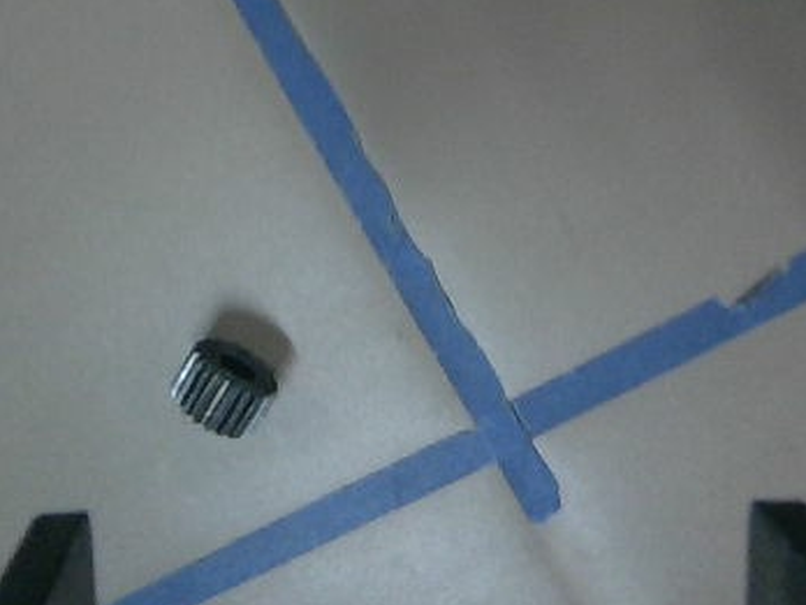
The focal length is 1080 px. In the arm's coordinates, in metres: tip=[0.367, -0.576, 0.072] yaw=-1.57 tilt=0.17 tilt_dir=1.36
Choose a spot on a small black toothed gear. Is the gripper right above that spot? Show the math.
Small black toothed gear: at (223, 385)
Where the gripper would land: (449, 375)
Gap right in the image: about -0.051 m
Gap up in the image: about -0.002 m
Image right, in the arm's axes = (cos(yaw), sin(yaw)) = (cos(-1.57), sin(-1.57)) = (0.001, -1.000)
Image up, in the arm's axes = (-sin(yaw), cos(yaw)) = (1.000, 0.001)
Move = gap right * image right + gap up * image up = -0.051 * (0.001, -1.000) + (-0.002) * (1.000, 0.001) = (-0.002, 0.051) m
Target = tip + move = (0.367, -0.576) + (-0.002, 0.051) = (0.365, -0.525) m
Length of the move = sqrt((-0.002)^2 + 0.051^2) = 0.051 m
Lined up (within 0.02 m)? 0.051 >= 0.02, so no
